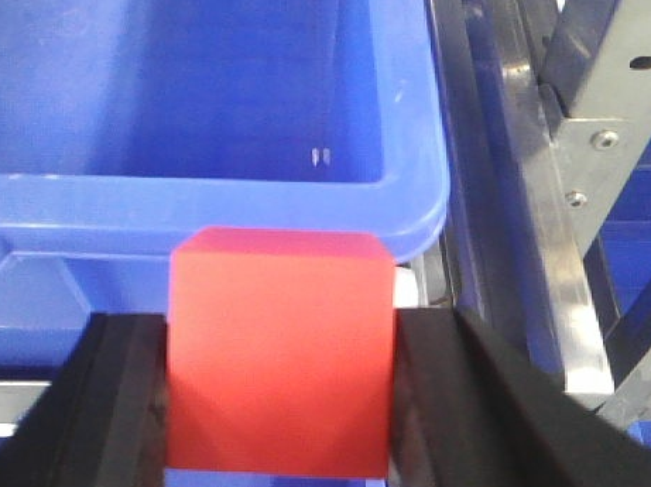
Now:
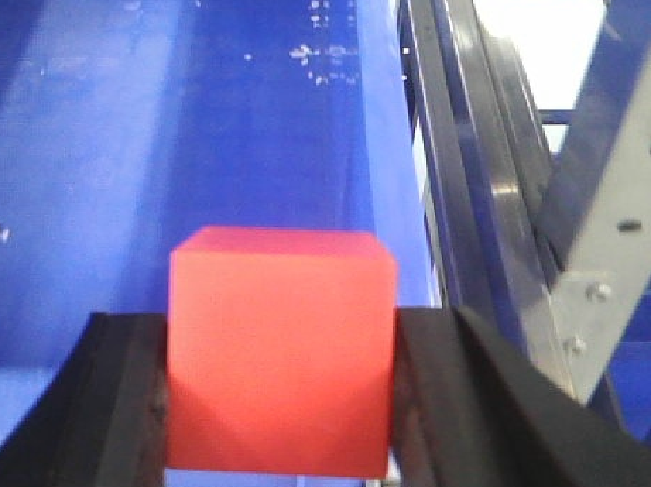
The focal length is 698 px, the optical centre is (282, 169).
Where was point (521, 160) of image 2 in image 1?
[526, 10]
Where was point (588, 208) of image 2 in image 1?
[600, 42]
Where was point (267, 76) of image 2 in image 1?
out of view
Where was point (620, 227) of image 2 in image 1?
[633, 65]
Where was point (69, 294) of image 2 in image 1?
[44, 147]
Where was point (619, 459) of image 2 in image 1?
on the gripper
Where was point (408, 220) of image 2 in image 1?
[409, 22]
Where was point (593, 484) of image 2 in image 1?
on the gripper
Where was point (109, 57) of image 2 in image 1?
out of view
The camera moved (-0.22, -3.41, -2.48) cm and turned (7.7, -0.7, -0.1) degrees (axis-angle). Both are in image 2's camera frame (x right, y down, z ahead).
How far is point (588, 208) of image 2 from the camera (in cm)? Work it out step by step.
Same point in image 1: (600, 42)
Lens distortion: small
Corrected for the turn = (600, 42) rotated by (-7.7, 0.7, 0.1) degrees = (606, 137)
Parallax in y = 137 - 208 = -71 px
Pixels from centre = 137 - 169 = -32 px
Depth = (focal length * move down - pixels from centre * move ahead) / parallax = (698 * (-3.41) - (-32) * (-2.48)) / (-71) = (-2380.18 - 79.36) / (-71) = -2459.54 / (-71) = 34.6 cm
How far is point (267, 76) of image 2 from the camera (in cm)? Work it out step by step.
Same point in image 1: out of view, so can't triangulate
Depth by eye: about 55.2 cm
